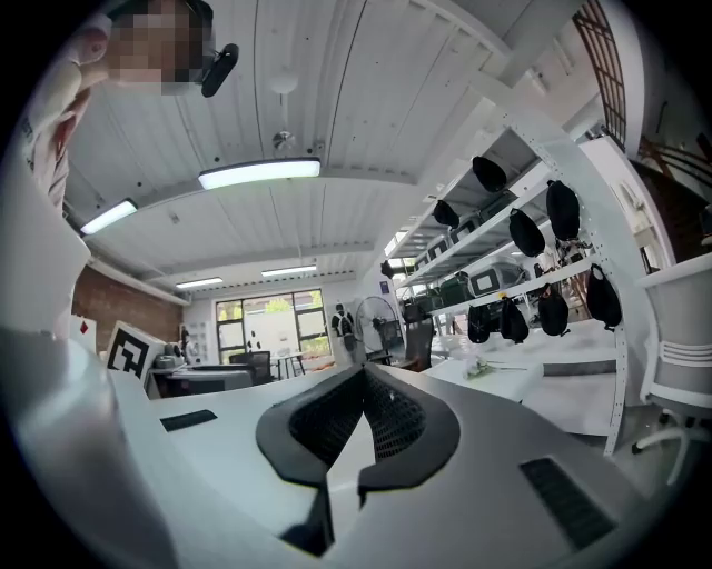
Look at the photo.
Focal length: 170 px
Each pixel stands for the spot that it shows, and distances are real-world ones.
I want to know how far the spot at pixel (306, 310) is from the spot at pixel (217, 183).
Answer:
~13.1 feet
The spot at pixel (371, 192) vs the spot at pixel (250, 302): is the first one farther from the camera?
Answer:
no
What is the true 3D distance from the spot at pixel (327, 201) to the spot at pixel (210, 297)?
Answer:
~16.1 feet
